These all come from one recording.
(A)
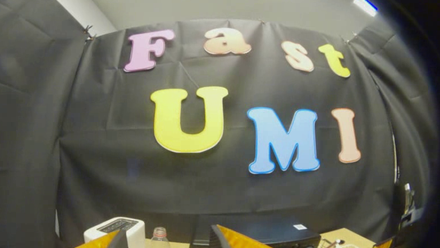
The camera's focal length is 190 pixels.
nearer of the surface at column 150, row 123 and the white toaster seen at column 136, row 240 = The white toaster seen at column 136, row 240.
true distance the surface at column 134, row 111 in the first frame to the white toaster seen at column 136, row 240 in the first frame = 25.7 inches.
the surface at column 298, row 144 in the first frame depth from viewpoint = 32.6 inches.
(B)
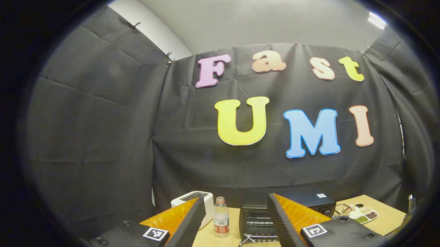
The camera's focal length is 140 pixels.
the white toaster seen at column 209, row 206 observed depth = 23.3 inches.
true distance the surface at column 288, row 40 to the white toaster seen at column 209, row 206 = 103.6 inches.
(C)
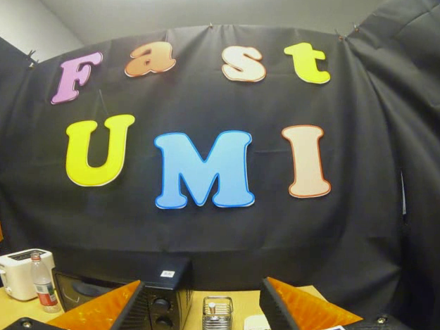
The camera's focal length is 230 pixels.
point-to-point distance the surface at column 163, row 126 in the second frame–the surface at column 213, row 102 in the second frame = 16.9 inches.
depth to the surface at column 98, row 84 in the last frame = 34.2 inches.
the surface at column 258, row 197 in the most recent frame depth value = 29.0 inches.
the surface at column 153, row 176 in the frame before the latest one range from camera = 36.2 inches.
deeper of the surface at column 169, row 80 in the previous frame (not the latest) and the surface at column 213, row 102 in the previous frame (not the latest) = The surface at column 169, row 80 in the previous frame (not the latest).
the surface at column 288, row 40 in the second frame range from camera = 67.3 inches.
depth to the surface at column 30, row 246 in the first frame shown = 10.1 inches.
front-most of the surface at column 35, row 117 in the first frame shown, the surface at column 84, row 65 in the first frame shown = The surface at column 35, row 117 in the first frame shown.
